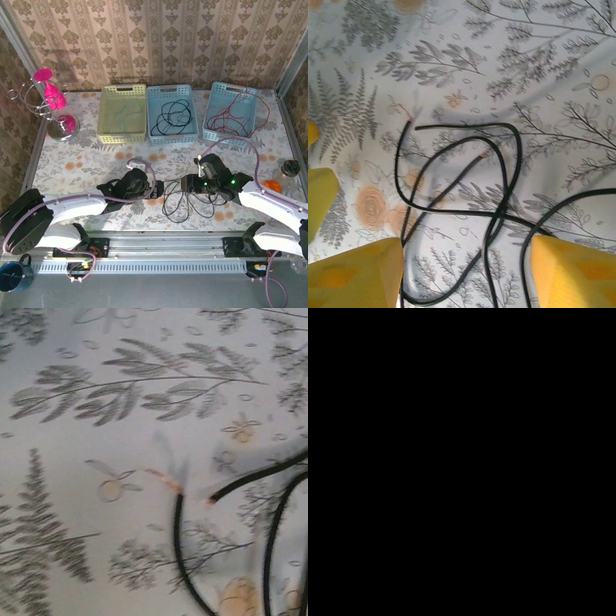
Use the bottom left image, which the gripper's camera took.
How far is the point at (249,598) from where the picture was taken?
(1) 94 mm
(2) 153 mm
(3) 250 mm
(2) 153 mm
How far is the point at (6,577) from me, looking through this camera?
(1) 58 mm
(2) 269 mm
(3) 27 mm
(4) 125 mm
(4) 125 mm
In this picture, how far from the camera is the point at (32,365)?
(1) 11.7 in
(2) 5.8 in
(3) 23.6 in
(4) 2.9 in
(2) 5.8 in
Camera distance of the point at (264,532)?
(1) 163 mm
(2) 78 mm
(1) 163 mm
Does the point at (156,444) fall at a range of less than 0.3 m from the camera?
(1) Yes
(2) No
(1) Yes
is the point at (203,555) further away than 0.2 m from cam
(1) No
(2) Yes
(1) No
